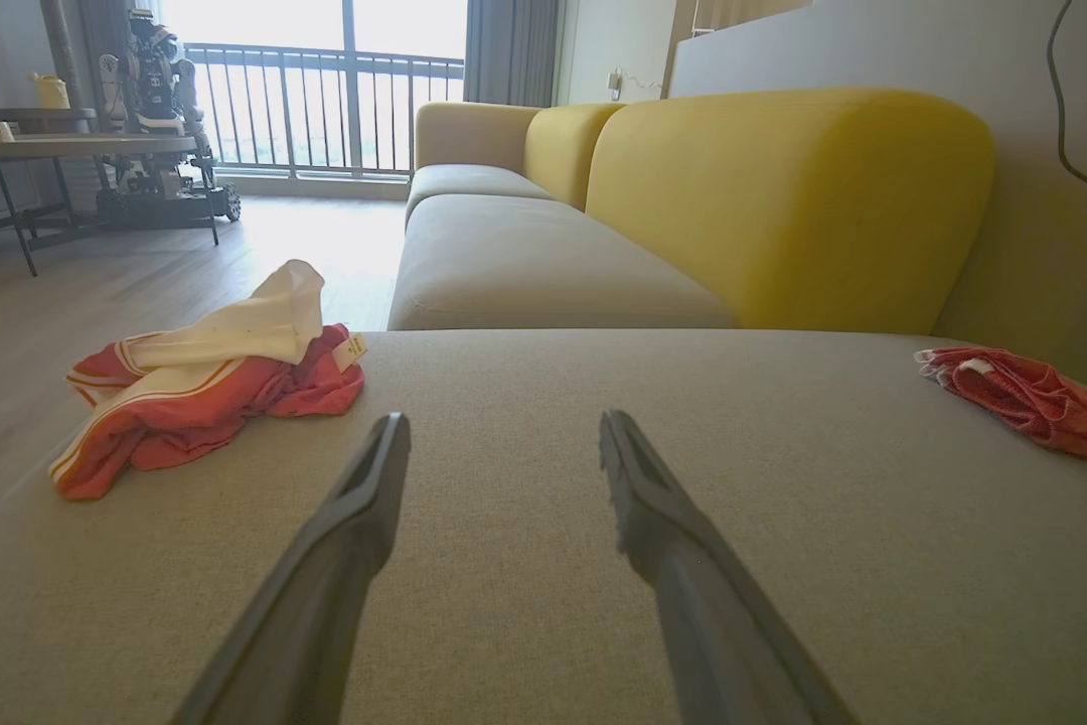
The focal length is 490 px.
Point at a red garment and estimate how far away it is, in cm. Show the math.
Location: (1040, 399)
Edge pixels: (1021, 432), (1050, 366)
Size in pixels = √((1050 − 1021)² + (432 − 366)²) = 72 px
Physical size ≈ 6.1 cm
Distance from the camera = focal length × physical size / size in pixels = 490 × 6.1 / 72 = 41.5 cm
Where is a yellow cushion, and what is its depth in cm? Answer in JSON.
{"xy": [566, 127], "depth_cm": 199.5}
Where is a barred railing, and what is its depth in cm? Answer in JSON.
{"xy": [311, 109], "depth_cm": 363.6}
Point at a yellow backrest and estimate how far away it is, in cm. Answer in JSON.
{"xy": [803, 194], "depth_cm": 74.3}
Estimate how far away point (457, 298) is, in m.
0.77
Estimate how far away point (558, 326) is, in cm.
77.6
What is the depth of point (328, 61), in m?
3.52
